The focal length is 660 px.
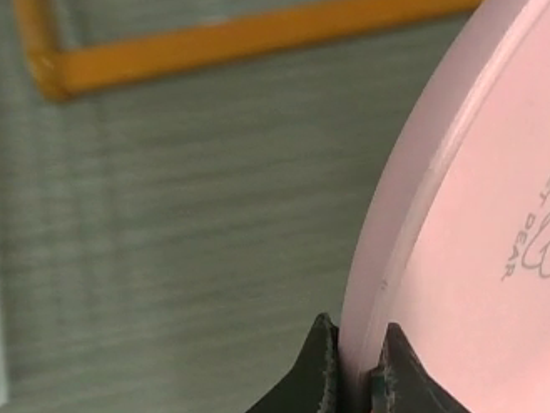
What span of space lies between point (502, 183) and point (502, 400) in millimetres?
76

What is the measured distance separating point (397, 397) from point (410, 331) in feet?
0.181

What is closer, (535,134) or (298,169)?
(535,134)

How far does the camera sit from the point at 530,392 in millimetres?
198

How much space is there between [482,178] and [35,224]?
27.8 centimetres

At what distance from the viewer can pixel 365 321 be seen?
0.115 m

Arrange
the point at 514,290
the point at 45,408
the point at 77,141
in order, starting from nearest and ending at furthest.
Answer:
the point at 514,290 → the point at 45,408 → the point at 77,141

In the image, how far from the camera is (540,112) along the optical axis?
150 millimetres

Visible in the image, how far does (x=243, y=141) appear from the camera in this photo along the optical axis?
373mm

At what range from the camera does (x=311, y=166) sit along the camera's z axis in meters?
0.369

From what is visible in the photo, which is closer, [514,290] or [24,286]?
[514,290]

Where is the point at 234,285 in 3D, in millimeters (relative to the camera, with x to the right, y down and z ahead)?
(-21, 42, 356)

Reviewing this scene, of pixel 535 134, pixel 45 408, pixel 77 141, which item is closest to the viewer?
pixel 535 134

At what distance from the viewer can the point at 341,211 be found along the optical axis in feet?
1.191

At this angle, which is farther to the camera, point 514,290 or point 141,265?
point 141,265

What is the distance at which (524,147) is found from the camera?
0.151m

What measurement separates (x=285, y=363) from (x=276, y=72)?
0.532 ft

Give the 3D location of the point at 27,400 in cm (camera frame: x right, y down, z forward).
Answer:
(-12.4, 9.8, 34.5)

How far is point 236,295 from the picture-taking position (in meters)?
0.354

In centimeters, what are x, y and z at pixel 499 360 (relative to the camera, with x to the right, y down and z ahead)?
(6.5, 4.5, 18.3)

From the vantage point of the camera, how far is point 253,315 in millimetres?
352

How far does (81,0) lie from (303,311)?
0.693 feet

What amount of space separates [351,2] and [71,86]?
154 mm
